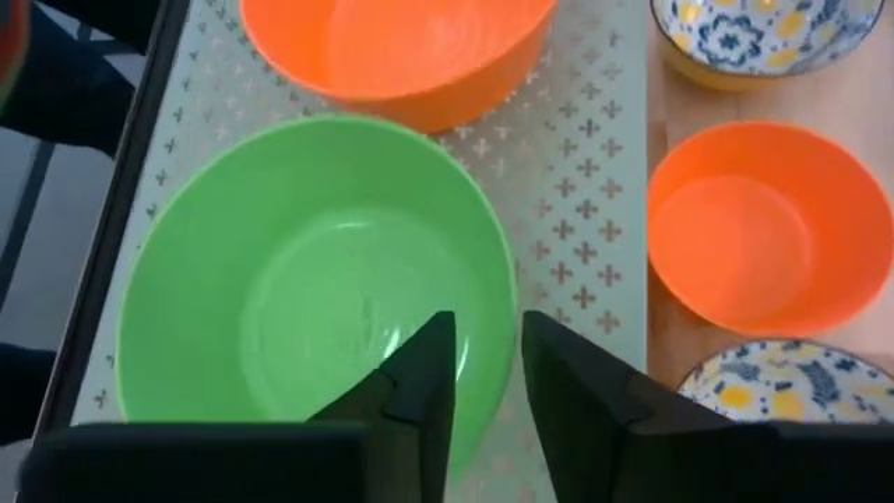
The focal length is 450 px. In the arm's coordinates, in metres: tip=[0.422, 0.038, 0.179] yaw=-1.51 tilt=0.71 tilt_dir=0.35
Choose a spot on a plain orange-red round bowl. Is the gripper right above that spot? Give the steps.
Plain orange-red round bowl: at (400, 50)
Where the gripper would land: (515, 356)
Gap right in the picture ≈ -0.040 m
Gap up in the picture ≈ 0.124 m
Picture right, in the arm's axes = (cos(yaw), sin(yaw)) = (cos(-1.51), sin(-1.51)) = (0.061, -0.998)
Picture up, in the arm's axes = (-sin(yaw), cos(yaw)) = (0.998, 0.061)
Move = gap right × picture right + gap up × picture up = -0.040 × (0.061, -0.998) + 0.124 × (0.998, 0.061) = (0.121, 0.047) m
Goal = tip + move = (0.422, 0.038) + (0.121, 0.047) = (0.543, 0.085) m
Length of the move = √(0.121² + 0.047²) = 0.130 m
Lined up (within 0.02 m)? 0.130 ≥ 0.02, so no
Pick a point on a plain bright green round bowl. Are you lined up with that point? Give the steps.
Plain bright green round bowl: at (314, 285)
Where the gripper would land: (515, 356)
Gap right in the picture ≈ -0.073 m
Gap up in the picture ≈ 0.028 m
Picture right, in the arm's axes = (cos(yaw), sin(yaw)) = (cos(-1.51), sin(-1.51)) = (0.061, -0.998)
Picture up, in the arm's axes = (-sin(yaw), cos(yaw)) = (0.998, 0.061)
Move = gap right × picture right + gap up × picture up = -0.073 × (0.061, -0.998) + 0.028 × (0.998, 0.061) = (0.023, 0.075) m
Goal = tip + move = (0.422, 0.038) + (0.023, 0.075) = (0.445, 0.113) m
Length of the move = √(0.023² + 0.075²) = 0.078 m
Lined up (within 0.02 m)? 0.078 ≥ 0.02, so no
